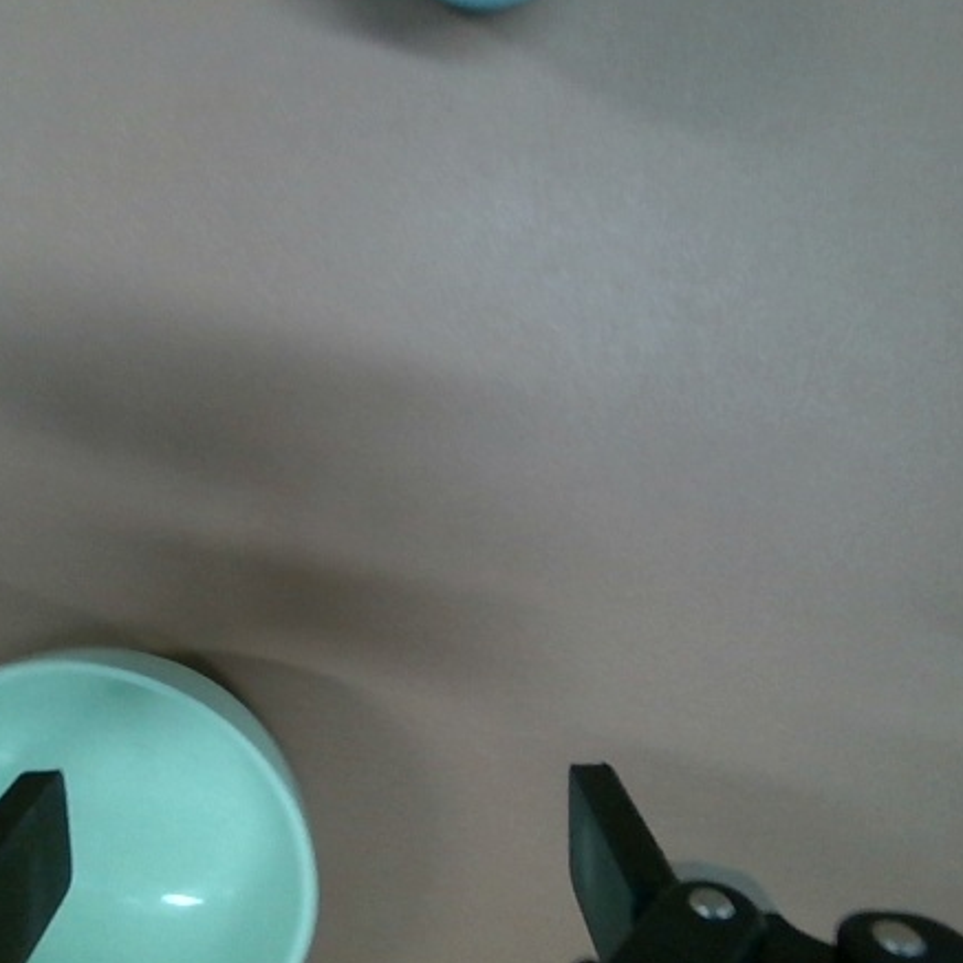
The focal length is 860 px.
fingertip distance (the green bowl at (192, 895)) (cm) ... 16.2
